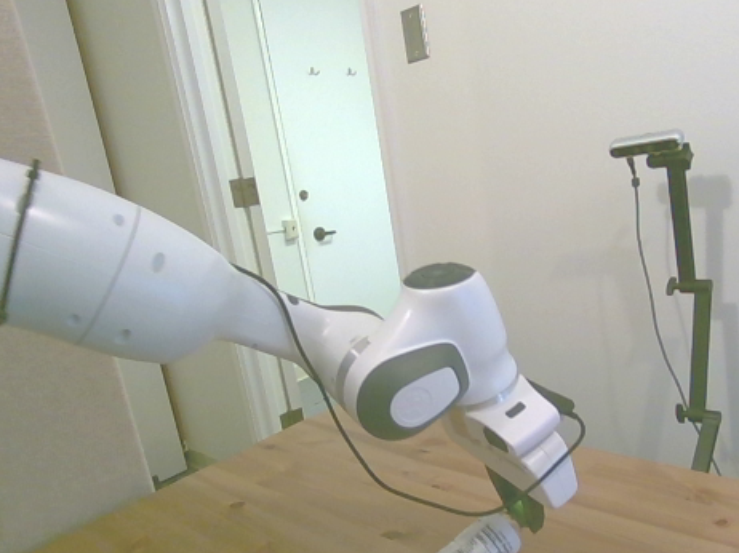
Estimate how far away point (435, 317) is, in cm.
56.6
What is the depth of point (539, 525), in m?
0.74
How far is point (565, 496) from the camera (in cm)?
62.3
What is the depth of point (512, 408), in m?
0.62
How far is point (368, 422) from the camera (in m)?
0.56
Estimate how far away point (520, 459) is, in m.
0.60
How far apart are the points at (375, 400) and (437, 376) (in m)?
0.06
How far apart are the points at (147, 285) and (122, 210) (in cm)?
5.7
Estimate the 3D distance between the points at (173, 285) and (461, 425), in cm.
31.9
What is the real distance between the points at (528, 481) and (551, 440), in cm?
5.6
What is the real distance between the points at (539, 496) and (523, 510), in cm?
9.2
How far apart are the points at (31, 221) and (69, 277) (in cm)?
3.9
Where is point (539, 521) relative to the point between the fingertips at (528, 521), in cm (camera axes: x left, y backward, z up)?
-1.0, 2.1, 0.6
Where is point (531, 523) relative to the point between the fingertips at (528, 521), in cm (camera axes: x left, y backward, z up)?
0.0, 3.1, 0.8
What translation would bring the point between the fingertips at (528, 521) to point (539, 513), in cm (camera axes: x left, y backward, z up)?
-0.9, 2.9, 1.8
